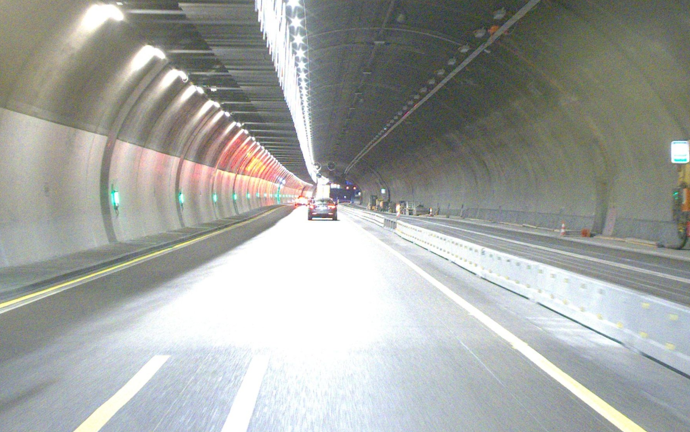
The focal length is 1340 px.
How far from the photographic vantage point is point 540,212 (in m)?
67.8

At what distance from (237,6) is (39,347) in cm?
1541

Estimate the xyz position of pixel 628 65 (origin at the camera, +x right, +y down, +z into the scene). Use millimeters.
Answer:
(8361, -4398, 39393)

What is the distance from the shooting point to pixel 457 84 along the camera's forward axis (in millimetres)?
66938

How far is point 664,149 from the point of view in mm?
41672

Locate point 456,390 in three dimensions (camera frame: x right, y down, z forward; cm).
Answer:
(88, 136, 1055)

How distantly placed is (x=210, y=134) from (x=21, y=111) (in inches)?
1357

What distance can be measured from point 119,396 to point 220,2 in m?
17.7

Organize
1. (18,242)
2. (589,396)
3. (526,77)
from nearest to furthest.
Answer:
(589,396)
(18,242)
(526,77)

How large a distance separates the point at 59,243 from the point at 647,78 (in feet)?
60.3

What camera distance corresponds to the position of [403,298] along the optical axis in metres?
19.6

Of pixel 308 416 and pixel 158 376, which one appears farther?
pixel 158 376

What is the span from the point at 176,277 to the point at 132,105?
45.6ft

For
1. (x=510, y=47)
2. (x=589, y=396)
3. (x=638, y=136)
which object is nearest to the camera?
(x=589, y=396)

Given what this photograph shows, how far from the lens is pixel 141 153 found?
4240 cm

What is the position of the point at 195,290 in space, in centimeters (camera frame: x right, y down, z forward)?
(-233, 116, 2083)

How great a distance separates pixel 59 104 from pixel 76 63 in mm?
1169

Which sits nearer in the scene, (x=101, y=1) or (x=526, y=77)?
(x=101, y=1)

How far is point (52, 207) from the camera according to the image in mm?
29198

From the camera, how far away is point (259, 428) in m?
8.73

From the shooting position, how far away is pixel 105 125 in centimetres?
3448

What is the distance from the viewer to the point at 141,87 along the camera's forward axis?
3666cm

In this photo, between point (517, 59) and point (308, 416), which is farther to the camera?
point (517, 59)
